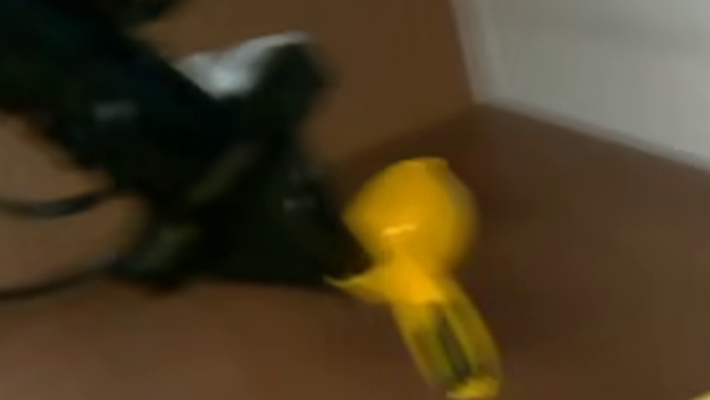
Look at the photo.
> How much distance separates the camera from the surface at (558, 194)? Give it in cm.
81.4 centimeters
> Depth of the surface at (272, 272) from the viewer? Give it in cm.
36.5 centimeters
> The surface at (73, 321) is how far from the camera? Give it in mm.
841 millimeters
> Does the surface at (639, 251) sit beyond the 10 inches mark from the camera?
yep
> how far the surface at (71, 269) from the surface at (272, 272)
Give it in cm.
65.0 centimeters
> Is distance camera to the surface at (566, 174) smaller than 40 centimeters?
nope
